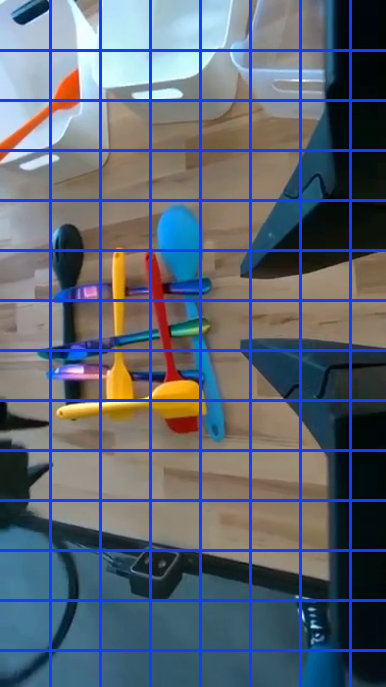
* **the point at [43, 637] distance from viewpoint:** 166.6 centimetres
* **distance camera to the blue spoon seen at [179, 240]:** 40.4 centimetres
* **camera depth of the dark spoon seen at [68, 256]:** 46.7 centimetres
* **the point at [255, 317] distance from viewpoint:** 37.5 centimetres
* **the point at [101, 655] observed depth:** 152.2 centimetres
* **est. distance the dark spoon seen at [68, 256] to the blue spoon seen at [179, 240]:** 16.5 centimetres
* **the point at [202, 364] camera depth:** 38.9 centimetres
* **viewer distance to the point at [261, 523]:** 37.3 centimetres
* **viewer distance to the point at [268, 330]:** 36.9 centimetres
